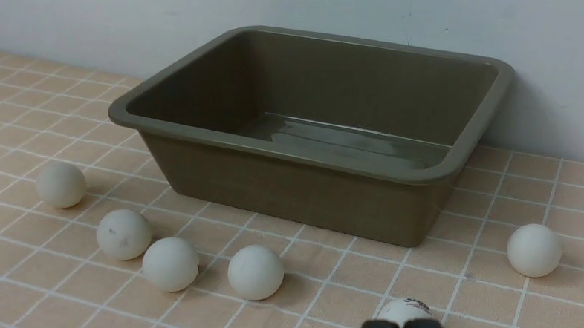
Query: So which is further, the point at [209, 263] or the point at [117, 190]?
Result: the point at [117, 190]
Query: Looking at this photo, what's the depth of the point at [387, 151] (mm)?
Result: 674mm
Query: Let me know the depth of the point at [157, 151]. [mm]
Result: 602mm
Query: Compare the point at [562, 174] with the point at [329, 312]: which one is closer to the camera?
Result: the point at [329, 312]
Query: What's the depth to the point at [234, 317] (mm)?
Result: 491mm
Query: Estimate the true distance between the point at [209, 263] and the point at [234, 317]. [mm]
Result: 69mm
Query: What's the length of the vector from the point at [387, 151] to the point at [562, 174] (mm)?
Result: 172mm
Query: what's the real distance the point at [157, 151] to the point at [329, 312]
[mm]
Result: 218mm
